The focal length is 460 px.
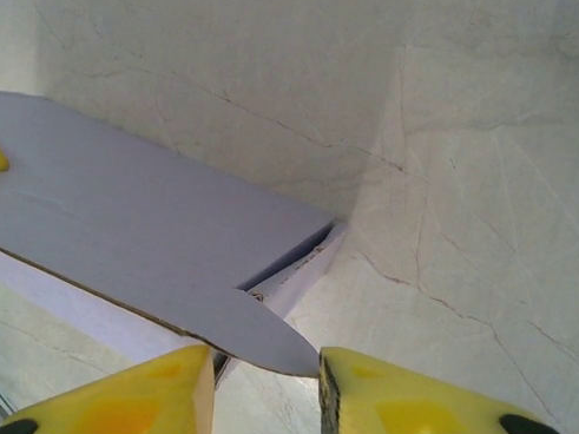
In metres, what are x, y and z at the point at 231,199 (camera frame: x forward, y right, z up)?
(0.203, -0.026, 0.008)

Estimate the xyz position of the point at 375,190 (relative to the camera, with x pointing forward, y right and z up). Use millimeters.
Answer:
(228, 42, 13)

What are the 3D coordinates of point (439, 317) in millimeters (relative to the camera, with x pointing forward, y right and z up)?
(226, 71, -48)

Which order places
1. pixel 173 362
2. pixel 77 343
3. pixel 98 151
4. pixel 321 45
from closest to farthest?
pixel 173 362 → pixel 98 151 → pixel 321 45 → pixel 77 343

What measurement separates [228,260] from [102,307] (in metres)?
0.039

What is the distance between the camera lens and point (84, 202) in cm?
14.4

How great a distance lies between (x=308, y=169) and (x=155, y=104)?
0.316ft

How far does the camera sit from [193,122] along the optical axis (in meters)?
0.250

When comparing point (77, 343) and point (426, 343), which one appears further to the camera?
point (77, 343)

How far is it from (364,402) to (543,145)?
0.588 ft

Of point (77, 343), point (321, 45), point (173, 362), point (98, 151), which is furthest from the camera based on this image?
point (77, 343)

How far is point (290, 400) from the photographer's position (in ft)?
0.823

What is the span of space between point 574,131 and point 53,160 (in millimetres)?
216

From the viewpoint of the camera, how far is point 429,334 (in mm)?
228

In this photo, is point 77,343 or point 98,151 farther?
point 77,343

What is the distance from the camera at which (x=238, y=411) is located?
10.23 inches

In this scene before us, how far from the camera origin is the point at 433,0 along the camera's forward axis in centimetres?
21.3

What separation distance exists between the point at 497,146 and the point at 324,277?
101 millimetres

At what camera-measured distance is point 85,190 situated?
0.154 meters

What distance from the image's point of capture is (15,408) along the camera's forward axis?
305 mm

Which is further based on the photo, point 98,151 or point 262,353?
point 98,151

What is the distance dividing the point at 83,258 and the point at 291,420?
181mm

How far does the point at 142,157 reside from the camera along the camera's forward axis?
0.221 m
